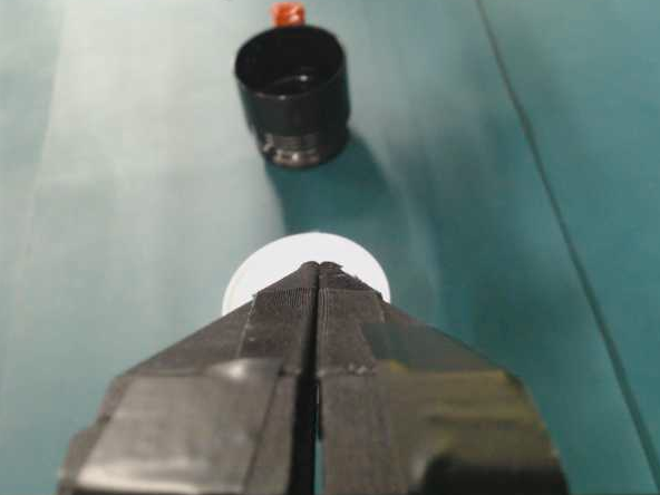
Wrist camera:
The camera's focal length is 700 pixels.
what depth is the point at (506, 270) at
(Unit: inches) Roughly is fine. I'd say 16 in.
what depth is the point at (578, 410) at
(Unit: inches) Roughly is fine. I'd say 14 in.
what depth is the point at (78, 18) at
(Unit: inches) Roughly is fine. I'd say 23 in.
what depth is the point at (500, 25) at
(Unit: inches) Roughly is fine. I'd say 21 in.
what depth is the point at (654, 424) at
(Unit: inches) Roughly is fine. I'd say 13 in.
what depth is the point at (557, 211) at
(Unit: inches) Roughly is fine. I'd say 17 in.
